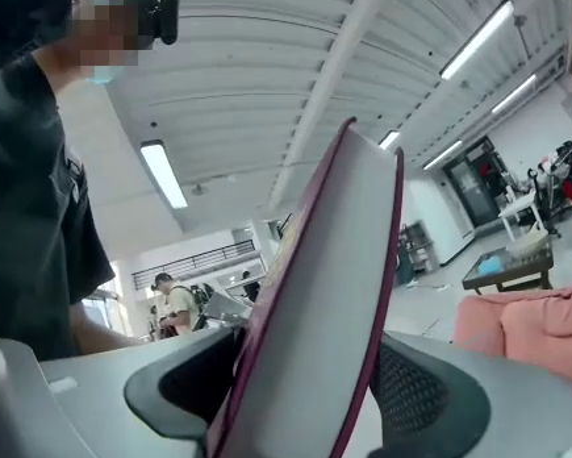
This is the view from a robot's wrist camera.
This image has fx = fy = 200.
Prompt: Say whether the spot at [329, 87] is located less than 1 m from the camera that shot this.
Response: Nope

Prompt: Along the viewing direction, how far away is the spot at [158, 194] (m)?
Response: Estimated at 2.35 m.

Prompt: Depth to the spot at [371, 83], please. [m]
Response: 2.02 m from the camera.

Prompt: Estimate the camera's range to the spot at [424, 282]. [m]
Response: I'd say 3.55 m.

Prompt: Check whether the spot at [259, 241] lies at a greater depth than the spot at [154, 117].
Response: Yep

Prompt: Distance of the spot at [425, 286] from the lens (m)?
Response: Depth: 3.29 m.

